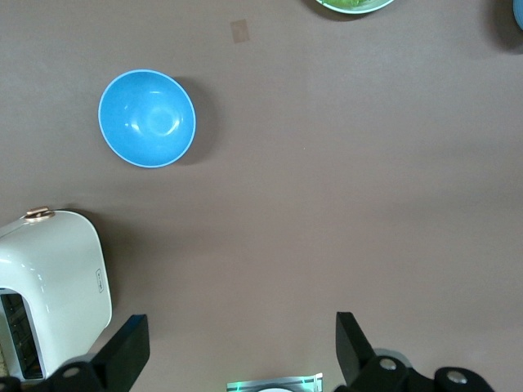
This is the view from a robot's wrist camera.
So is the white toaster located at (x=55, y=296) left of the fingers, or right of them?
Left.
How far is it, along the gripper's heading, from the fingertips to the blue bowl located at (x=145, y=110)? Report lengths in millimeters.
329 millimeters.
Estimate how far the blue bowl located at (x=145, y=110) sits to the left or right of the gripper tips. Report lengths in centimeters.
16.9 centimeters left.
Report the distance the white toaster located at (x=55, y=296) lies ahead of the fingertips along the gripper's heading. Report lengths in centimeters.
24.5 centimeters.
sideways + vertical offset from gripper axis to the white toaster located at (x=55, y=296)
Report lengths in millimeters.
267 millimeters left, then 88 millimeters down.
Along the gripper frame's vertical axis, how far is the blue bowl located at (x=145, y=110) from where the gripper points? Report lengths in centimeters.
16.9 centimeters up.
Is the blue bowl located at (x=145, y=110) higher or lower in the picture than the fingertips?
Higher.
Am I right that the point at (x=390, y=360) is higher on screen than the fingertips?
No.
